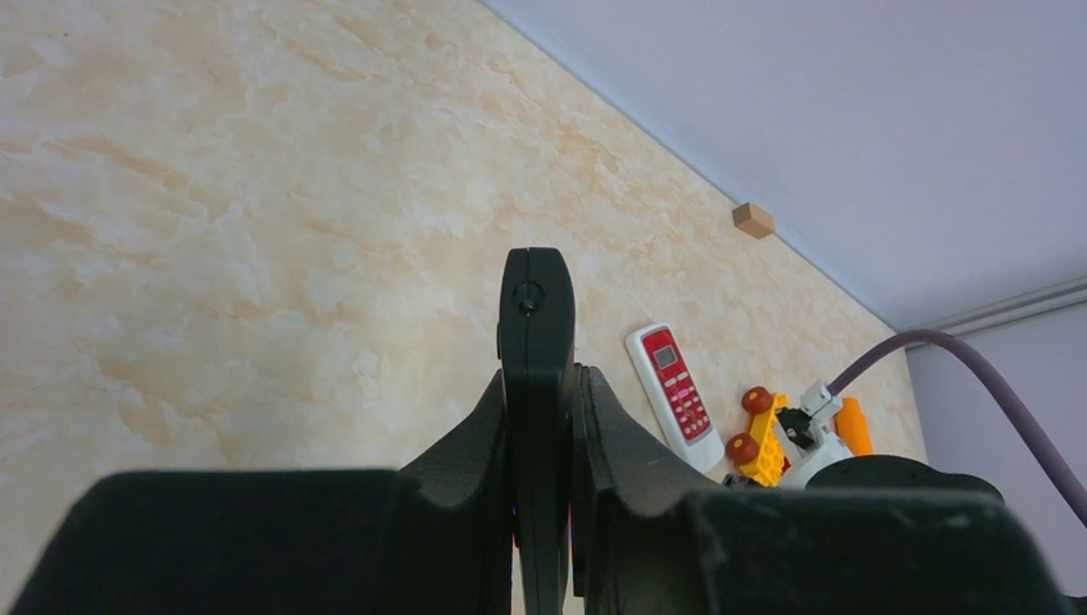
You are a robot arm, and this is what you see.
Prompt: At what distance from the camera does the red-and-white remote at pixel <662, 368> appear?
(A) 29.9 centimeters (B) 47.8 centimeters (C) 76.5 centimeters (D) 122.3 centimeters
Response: (B)

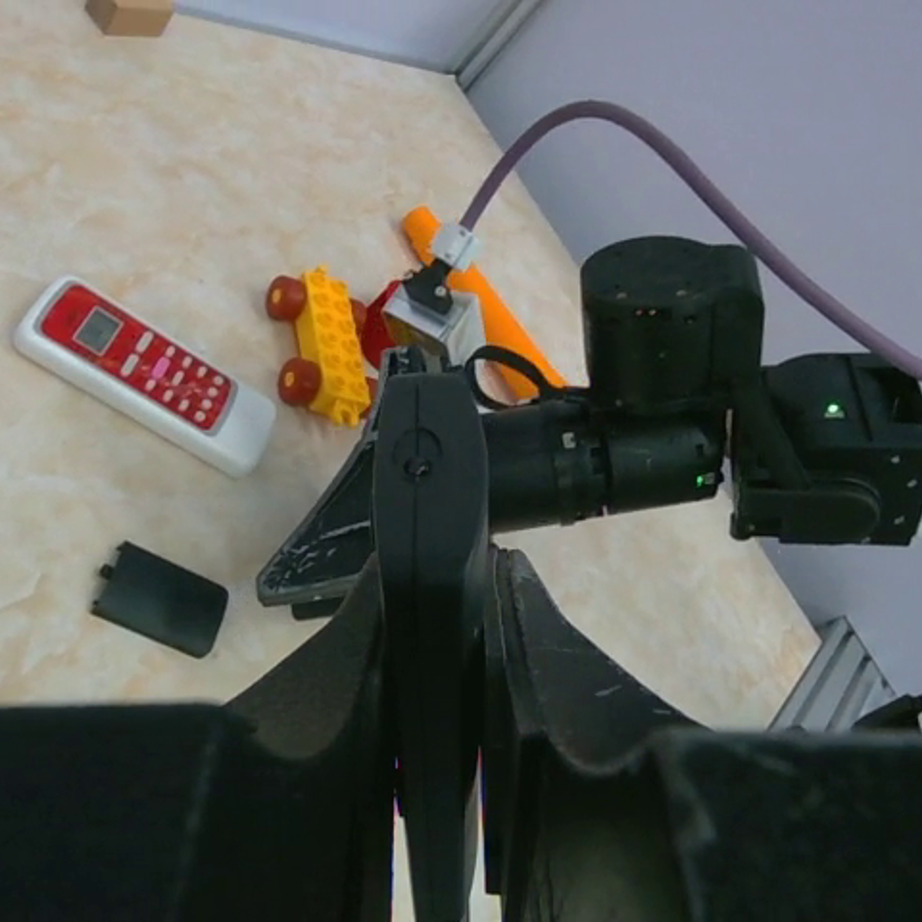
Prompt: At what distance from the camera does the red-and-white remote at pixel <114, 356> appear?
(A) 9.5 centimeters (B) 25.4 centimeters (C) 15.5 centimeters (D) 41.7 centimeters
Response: (D)

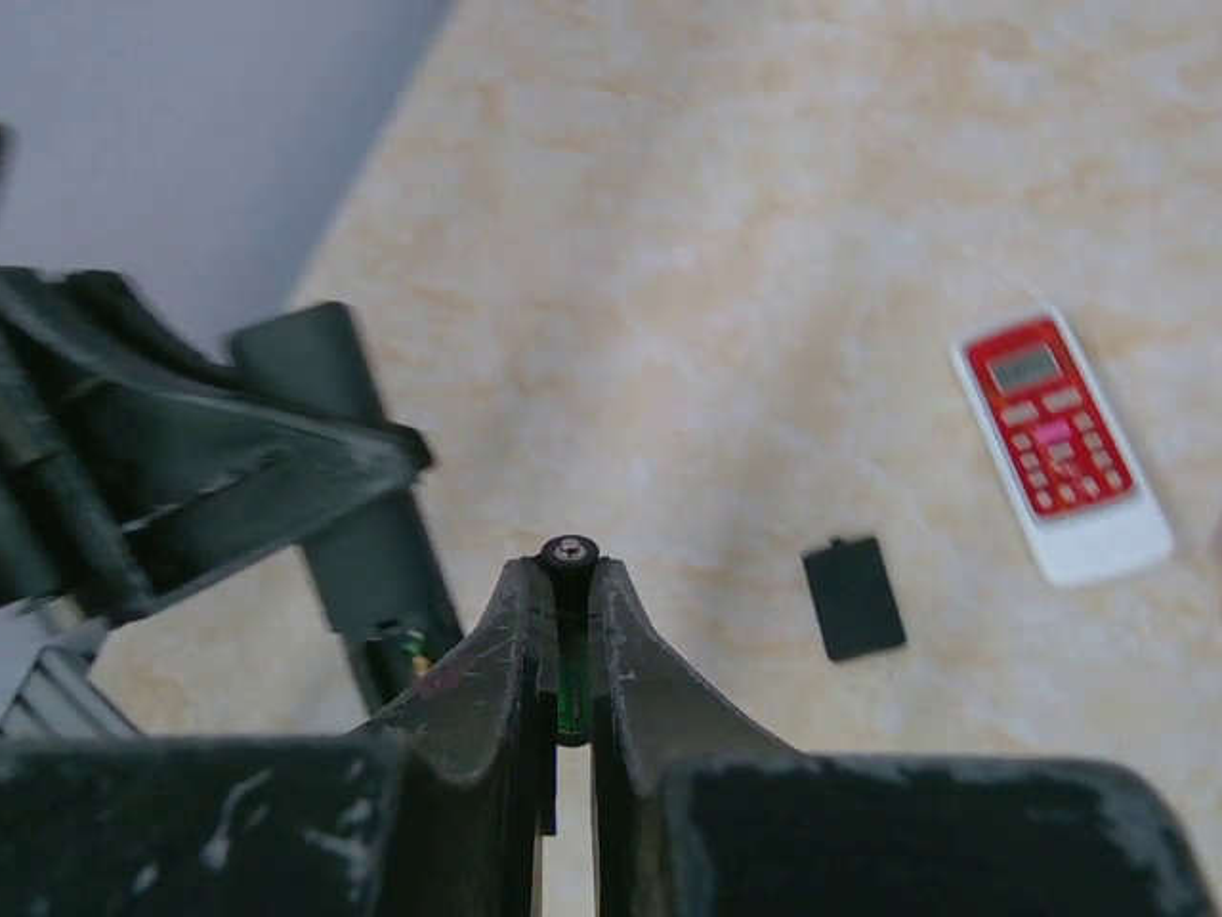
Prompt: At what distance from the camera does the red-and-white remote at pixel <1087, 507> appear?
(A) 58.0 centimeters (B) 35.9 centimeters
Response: (B)

